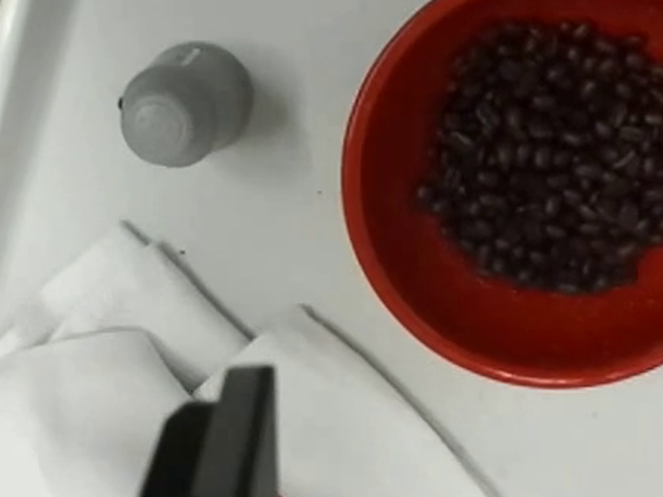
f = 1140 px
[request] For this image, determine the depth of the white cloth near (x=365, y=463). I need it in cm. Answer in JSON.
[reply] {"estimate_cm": 50.3}
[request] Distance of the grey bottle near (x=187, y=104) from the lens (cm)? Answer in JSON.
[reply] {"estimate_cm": 41.1}
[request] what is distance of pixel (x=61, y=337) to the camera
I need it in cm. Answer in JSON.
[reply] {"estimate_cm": 49.7}
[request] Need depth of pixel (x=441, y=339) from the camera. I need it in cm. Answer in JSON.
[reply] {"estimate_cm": 43.6}
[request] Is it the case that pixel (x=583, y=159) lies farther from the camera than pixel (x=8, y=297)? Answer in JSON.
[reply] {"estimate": false}
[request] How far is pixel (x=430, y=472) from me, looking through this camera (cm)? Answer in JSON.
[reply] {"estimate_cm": 50.3}
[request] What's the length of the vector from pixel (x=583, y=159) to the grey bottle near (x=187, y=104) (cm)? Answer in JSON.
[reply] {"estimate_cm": 15.7}
